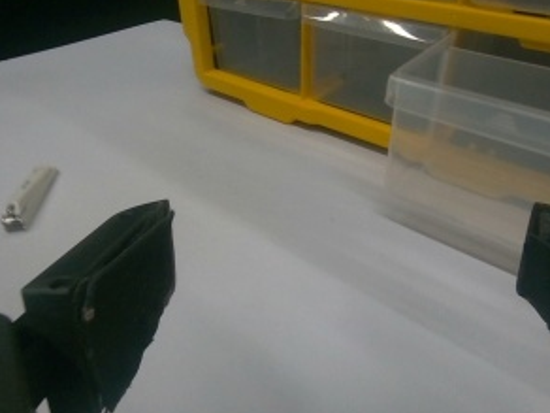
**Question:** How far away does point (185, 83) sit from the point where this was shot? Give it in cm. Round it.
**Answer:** 46

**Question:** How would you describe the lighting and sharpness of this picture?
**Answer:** Dim and slightly blurry

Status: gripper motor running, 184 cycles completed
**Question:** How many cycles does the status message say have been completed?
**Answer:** The status message says 184 cycles have been completed.

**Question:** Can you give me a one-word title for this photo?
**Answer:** Workspace

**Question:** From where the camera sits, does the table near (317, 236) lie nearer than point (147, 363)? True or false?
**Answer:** False

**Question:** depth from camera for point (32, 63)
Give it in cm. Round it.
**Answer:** 52

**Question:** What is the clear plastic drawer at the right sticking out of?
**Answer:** It is sticking out of the yellow-framed drawer unit.

